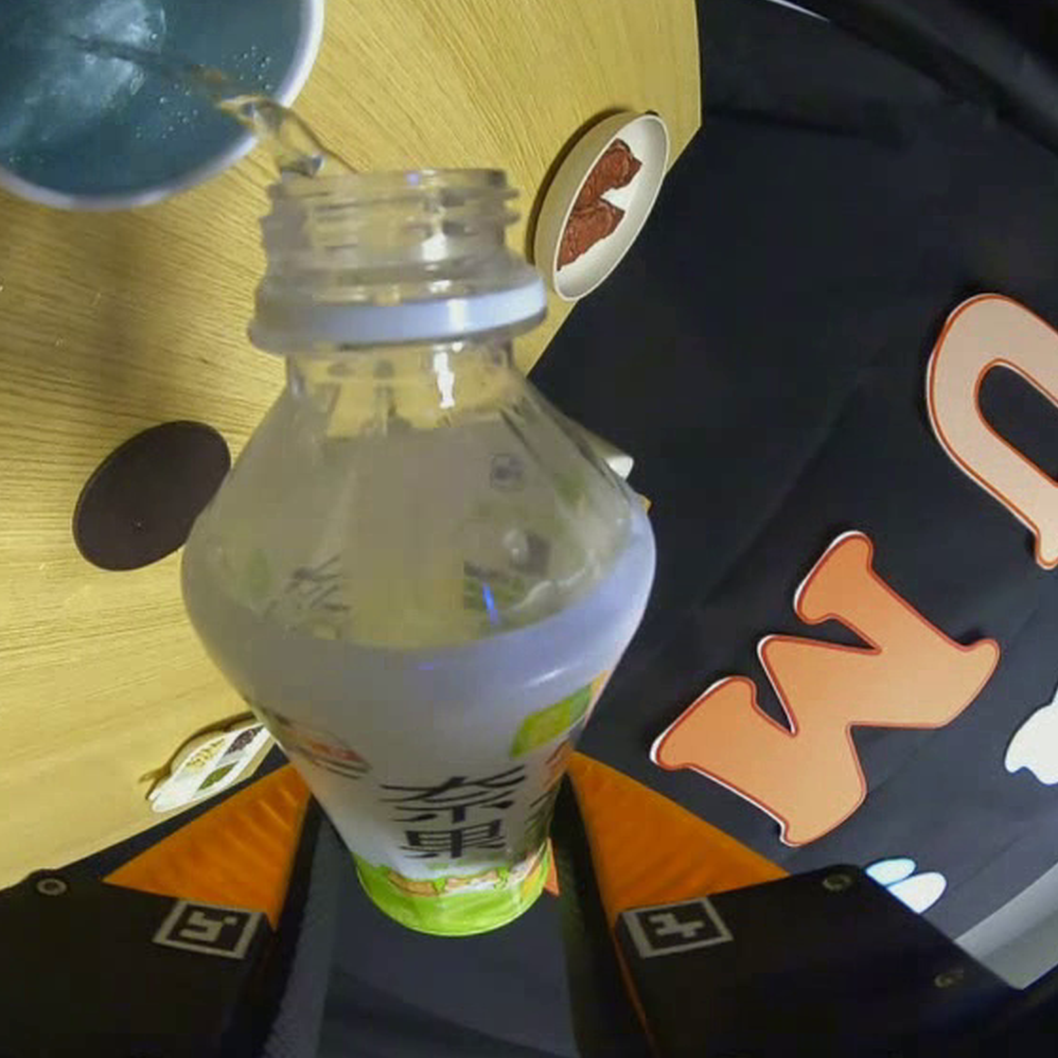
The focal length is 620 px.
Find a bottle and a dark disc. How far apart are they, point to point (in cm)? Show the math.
Bottle: pixel (419, 589), depth ≈ 6.6 cm
Dark disc: pixel (146, 493), depth ≈ 34.9 cm
Offset across the image ≈ 18.5 cm
Depth offset = 34.9 - 6.6 = 28.3 cm
Distance = sqrt(offset across the image^2 + depth offset^2) = sqrt(18.5^2 + 28.3^2) = 33.8 cm
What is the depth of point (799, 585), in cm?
58.4
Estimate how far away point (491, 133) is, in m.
0.352
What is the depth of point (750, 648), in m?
0.594
